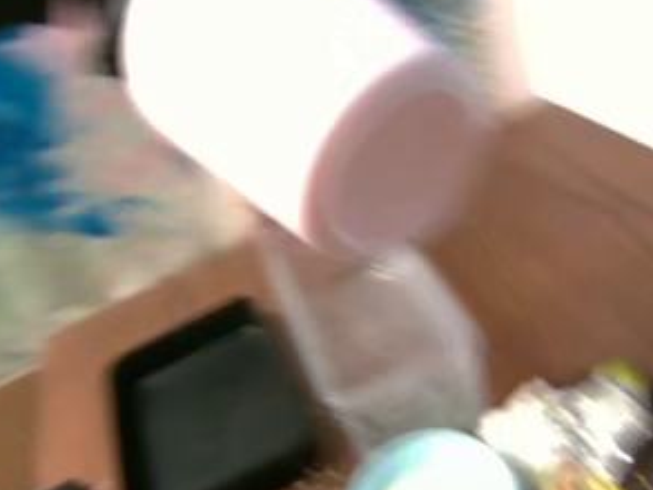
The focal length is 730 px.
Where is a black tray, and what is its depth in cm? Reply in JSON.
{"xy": [212, 406], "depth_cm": 74.8}
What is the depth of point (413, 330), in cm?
74.1
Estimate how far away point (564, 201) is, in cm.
83.1
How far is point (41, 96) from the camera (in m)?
0.88
